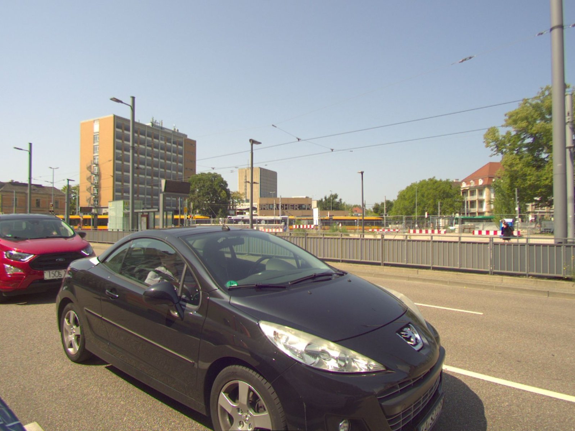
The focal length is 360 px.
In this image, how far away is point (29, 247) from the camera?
6132 mm

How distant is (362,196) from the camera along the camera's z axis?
2303 centimetres

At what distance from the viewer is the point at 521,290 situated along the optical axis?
326 inches

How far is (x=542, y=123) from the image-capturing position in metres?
50.0

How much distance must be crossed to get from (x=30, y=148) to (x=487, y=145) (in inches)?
2334

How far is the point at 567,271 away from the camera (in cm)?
831

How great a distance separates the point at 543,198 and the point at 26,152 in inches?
2543

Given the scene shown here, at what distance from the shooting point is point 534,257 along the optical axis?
28.6 ft

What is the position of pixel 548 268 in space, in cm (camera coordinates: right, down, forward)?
(594, 118, 853)

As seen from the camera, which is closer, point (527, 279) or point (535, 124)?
point (527, 279)

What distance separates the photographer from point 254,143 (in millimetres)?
14801

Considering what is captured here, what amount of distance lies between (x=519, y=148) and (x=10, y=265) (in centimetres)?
6591

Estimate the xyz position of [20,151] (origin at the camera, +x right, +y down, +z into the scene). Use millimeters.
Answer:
(-25496, -5938, 32789)

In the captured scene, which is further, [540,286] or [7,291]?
[540,286]

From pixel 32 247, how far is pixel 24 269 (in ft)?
1.49

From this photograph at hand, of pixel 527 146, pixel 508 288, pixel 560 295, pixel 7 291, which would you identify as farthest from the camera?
pixel 527 146

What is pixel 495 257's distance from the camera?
30.0ft

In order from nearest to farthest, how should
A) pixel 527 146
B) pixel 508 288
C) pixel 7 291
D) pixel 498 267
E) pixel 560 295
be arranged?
pixel 7 291
pixel 560 295
pixel 508 288
pixel 498 267
pixel 527 146

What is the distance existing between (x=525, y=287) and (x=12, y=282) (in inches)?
409

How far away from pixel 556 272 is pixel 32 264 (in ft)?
35.3

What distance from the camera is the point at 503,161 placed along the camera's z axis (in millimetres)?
52589

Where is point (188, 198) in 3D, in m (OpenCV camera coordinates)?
(-5.64, -0.97, 20.00)
